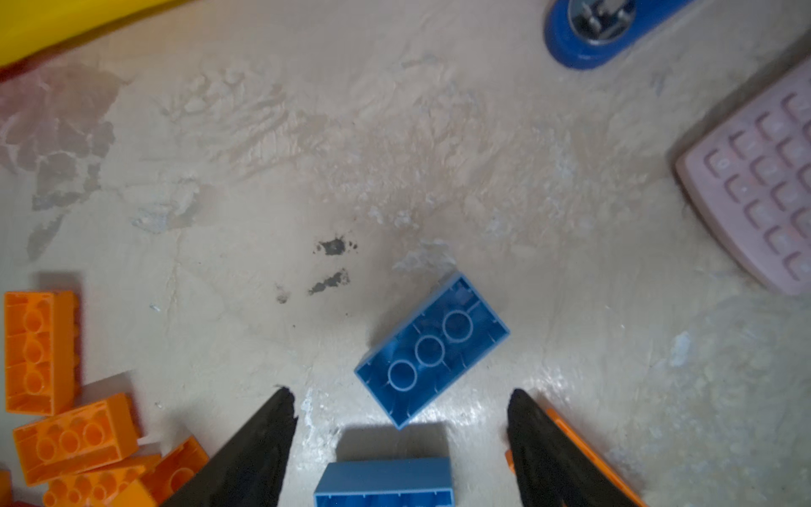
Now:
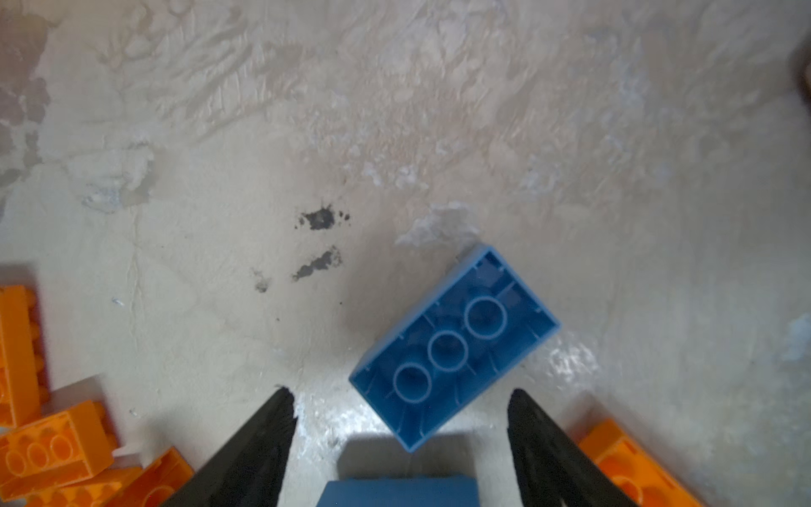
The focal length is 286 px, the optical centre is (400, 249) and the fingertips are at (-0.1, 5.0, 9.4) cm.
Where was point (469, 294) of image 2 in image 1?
[446, 308]
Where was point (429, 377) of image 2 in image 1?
[415, 371]
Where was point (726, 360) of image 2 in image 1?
[633, 364]
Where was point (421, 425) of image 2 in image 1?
[408, 408]
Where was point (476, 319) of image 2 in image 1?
[451, 328]
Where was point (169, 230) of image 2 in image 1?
[207, 249]
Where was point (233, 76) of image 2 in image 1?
[271, 133]
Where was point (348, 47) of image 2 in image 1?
[362, 120]
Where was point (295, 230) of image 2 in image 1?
[313, 254]
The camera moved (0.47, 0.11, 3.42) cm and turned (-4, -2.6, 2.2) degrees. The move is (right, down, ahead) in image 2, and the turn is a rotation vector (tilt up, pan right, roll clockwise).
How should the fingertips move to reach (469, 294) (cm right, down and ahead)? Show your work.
Match in image 1: (446, 308)
Lens distortion: small
Without the rotation = (446, 308) rotated by (4, 2.6, -2.2) degrees = (461, 286)
Parallax in x = 461 - 469 = -8 px, too small to triangulate
Depth by eye: about 9.3 cm
Right of the camera = (x - centre x) * depth / focal length = (469 - 400) * 9.3 / 286 = 2.2 cm
Down from the camera = (y - centre y) * depth / focal length = (294 - 249) * 9.3 / 286 = 1.5 cm
From the fingertips = (right, down, depth) - fingertips = (2.2, 1.5, 9.3) - (-0.1, 5.0, 9.4) = (2.3, -3.5, -0.1) cm
Between the fingers? no
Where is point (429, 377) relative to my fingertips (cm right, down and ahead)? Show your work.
Match in image 1: (415, 371)
Lens distortion: small, but non-square pixels can throw off triangulation
Depth by eye: about 9.5 cm
Right of the camera: about 1.0 cm
Down from the camera: about 4.0 cm
From the fingertips = (right, down, depth) - fingertips = (1.0, 4.0, 9.5) - (-0.1, 5.0, 9.4) = (1.1, -1.0, 0.1) cm
Between the fingers? maybe
